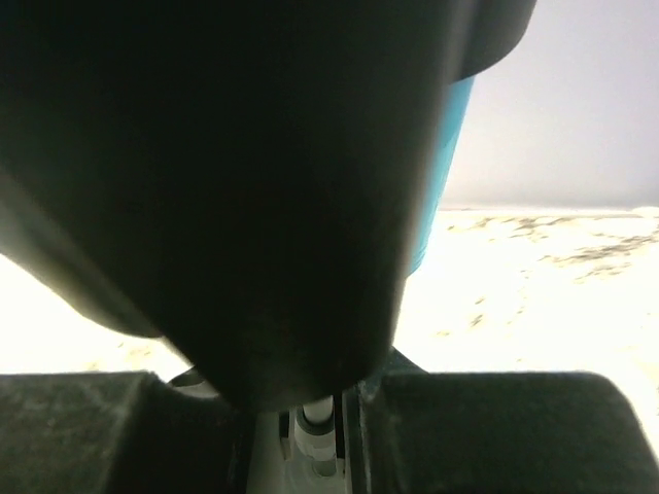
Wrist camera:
Q: How far back from the lens is the spot at pixel column 643, row 223?
A: The camera is 41 centimeters from the spot at pixel column 643, row 223.
Q: Guess how far the spot at pixel column 633, row 82 is from the lens.
A: Roughly 31 centimeters.
Q: Let me know the depth of the spot at pixel column 589, row 209.
A: Depth: 42 centimeters.
Q: Please estimate how far the spot at pixel column 507, row 223 lies from the spot at pixel column 633, row 82.
A: approx 15 centimeters
Q: dist the spot at pixel column 542, row 204 to the spot at pixel column 403, row 421?
A: Roughly 45 centimeters.
